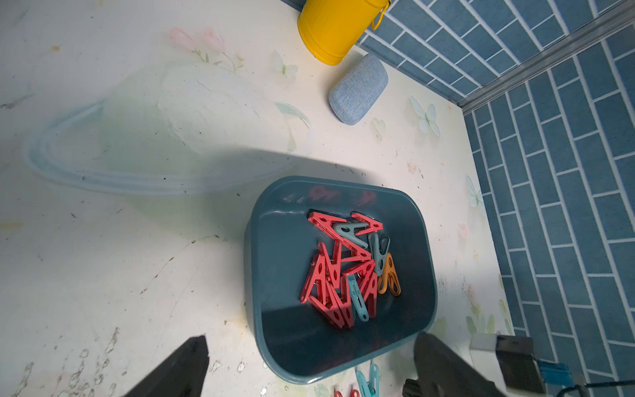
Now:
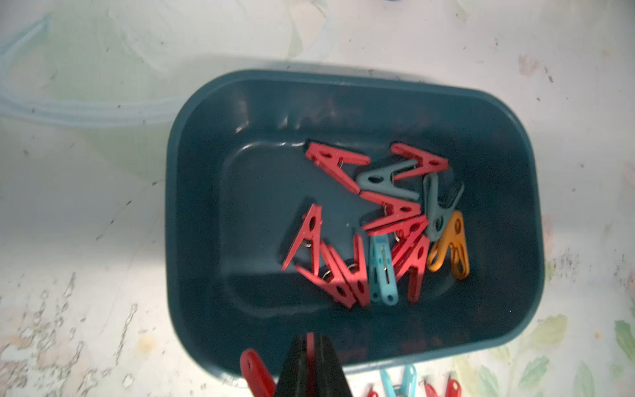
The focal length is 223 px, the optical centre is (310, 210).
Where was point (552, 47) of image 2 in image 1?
[420, 158]
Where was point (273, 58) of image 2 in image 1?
[278, 151]
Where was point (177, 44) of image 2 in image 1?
[212, 135]
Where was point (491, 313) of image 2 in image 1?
[415, 316]
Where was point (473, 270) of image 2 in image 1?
[402, 289]
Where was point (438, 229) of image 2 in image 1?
[380, 268]
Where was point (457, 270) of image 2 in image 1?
[394, 290]
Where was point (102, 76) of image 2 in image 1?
[151, 154]
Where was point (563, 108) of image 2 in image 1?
[428, 192]
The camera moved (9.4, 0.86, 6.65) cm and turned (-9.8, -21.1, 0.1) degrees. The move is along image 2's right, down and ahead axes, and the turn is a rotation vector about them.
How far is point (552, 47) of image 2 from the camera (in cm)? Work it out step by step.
In image 1: (420, 158)
Lens distortion: small, but non-square pixels can throw off triangulation
Estimated depth ≈ 26.6 cm
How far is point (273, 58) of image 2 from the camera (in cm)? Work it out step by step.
In image 1: (278, 151)
Lens distortion: small, but non-square pixels can throw off triangulation
Estimated depth ≈ 19.7 cm
